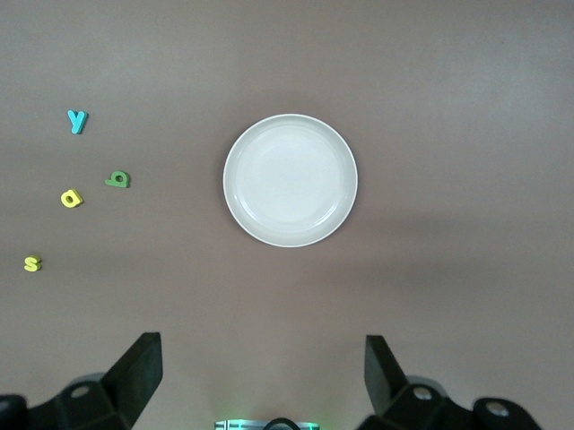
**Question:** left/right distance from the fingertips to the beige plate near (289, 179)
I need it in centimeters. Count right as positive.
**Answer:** +1.4

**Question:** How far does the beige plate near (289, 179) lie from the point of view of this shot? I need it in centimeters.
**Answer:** 52.9

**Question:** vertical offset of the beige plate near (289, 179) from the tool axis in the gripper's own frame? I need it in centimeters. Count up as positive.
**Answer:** +7.3

